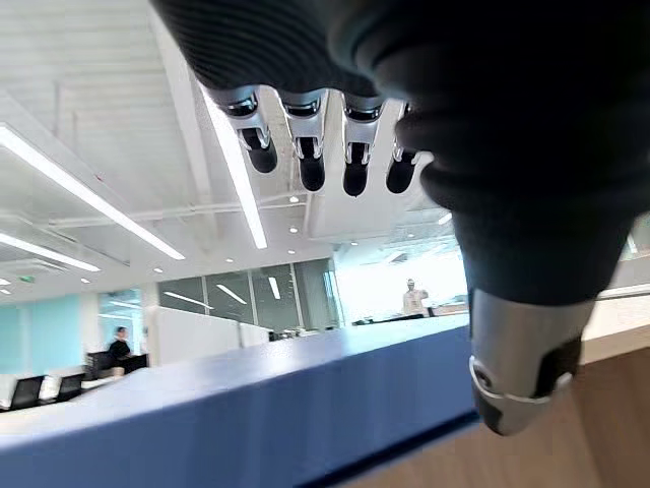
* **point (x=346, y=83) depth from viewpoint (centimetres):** 7.8
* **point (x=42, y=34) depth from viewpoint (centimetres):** 177.3
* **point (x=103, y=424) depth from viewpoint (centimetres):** 8.2
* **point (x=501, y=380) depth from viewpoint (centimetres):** 6.9
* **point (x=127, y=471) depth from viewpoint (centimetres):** 8.0
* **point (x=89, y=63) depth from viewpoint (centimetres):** 199.8
